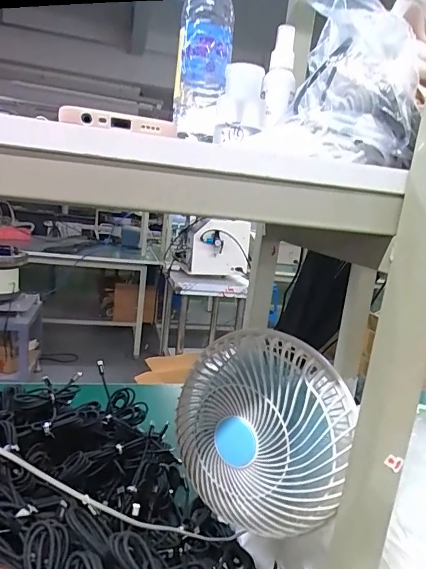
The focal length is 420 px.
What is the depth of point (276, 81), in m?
0.464
